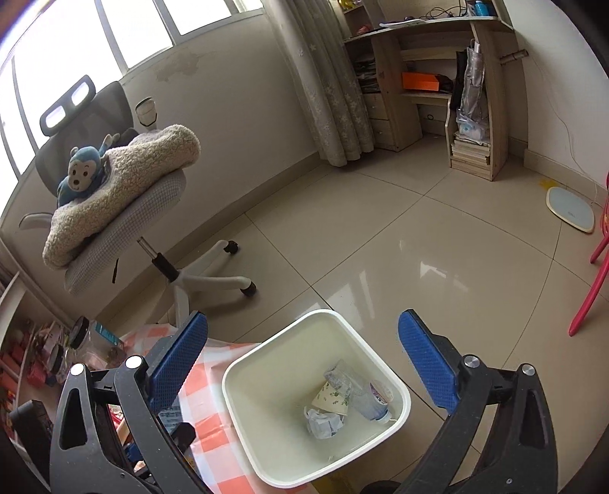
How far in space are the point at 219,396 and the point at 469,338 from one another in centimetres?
55.9

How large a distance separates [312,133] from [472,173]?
85.8cm

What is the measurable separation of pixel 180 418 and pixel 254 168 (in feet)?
4.040

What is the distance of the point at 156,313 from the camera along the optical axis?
0.787 metres

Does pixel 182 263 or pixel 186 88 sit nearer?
pixel 186 88

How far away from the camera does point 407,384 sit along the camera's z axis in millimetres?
437

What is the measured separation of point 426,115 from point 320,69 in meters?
0.791

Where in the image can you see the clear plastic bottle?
(365, 399)

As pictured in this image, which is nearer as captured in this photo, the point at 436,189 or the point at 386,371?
the point at 386,371

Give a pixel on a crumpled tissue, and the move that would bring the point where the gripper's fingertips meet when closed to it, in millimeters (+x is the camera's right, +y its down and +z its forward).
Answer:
(322, 422), offset (37, 335, 269)

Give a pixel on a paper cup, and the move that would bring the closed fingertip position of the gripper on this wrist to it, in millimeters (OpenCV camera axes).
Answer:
(329, 399), offset (52, 284, 291)

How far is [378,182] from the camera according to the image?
3.439ft

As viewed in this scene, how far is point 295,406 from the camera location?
0.437m

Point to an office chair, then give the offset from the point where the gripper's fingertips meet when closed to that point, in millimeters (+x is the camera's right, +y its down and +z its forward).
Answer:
(126, 213), offset (-417, -118, 297)

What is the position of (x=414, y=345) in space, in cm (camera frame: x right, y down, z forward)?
(4.9, 4.3, 9.0)

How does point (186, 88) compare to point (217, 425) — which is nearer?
point (217, 425)

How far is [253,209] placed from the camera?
130.4 centimetres

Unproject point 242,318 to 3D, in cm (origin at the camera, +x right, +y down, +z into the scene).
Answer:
(-21.1, 23.8, 75.2)

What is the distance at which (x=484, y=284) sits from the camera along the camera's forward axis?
0.509m

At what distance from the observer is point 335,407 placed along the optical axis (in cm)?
40.1

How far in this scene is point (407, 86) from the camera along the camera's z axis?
984 millimetres
